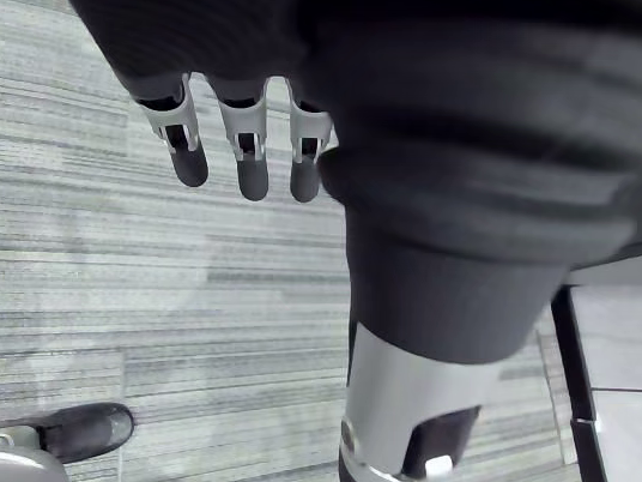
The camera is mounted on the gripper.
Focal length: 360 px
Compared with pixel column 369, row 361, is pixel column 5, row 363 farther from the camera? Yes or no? yes
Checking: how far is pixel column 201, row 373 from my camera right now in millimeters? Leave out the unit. 571
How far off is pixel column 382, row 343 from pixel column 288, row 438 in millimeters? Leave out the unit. 609
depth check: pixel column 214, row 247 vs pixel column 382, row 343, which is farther pixel column 214, row 247
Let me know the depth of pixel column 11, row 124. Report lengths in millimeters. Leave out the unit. 551
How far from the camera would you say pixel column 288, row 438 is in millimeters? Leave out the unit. 599
